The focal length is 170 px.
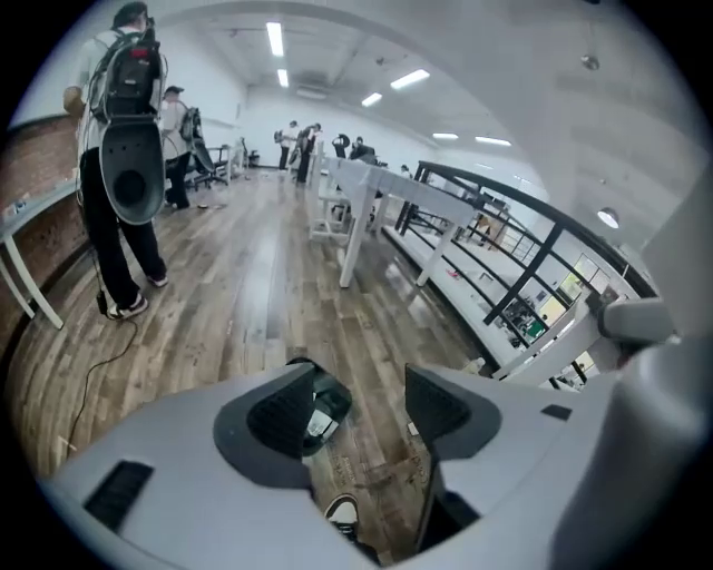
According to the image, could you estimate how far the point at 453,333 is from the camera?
3.593 ft

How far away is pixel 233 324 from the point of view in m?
0.726

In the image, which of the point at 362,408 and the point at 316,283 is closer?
the point at 362,408

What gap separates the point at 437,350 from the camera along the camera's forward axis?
3.101 feet

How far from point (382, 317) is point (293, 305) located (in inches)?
21.51

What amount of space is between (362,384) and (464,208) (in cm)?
120.8

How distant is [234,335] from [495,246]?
5.607 feet

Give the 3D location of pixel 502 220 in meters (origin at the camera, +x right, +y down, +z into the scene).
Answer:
(1.020, -0.458, 0.949)

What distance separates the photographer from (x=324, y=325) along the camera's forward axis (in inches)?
35.01

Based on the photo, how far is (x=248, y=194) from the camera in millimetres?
2280

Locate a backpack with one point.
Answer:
[123, 167]

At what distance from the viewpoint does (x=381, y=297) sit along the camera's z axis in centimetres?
119.0

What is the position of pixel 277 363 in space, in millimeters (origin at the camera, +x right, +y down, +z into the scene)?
(-364, 350, 667)

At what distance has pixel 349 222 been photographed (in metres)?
2.212

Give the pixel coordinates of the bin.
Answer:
(324,405)

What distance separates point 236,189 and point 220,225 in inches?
65.49

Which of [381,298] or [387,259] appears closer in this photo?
[381,298]

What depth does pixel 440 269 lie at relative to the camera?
161.1 centimetres

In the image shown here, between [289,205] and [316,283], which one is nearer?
[316,283]
